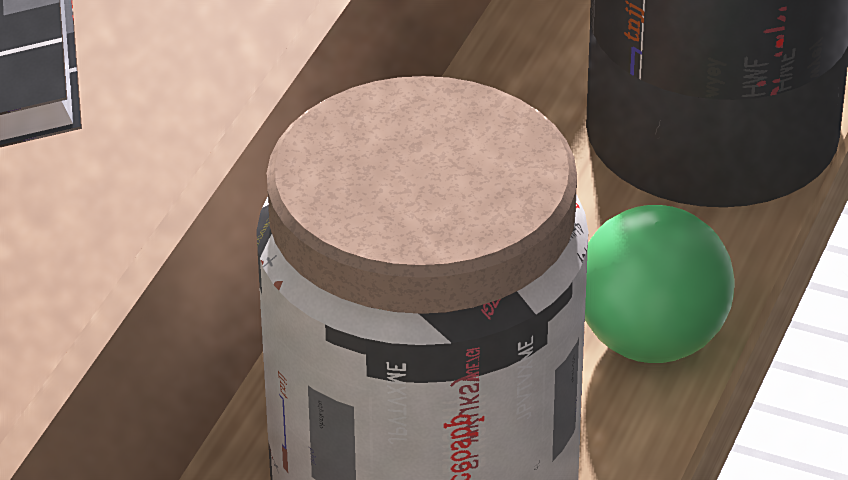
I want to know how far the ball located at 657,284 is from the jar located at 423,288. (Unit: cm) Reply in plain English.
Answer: Roughly 12.6 cm in a straight line.
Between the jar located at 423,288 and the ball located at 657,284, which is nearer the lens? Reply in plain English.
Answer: Going with the jar.
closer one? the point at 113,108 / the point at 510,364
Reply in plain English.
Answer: It looks like the point at 510,364 is nearer.
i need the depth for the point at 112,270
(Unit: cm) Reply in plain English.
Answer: The camera is 84.3 cm from the point at 112,270.
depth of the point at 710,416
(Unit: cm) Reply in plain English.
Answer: Approximately 80.2 cm.
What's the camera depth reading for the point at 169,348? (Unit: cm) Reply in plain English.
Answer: Maybe 75.5 cm.
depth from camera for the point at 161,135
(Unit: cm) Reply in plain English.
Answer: I'd say 88.8 cm.
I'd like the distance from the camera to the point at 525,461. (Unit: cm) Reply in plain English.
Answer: Its depth is about 72.3 cm.
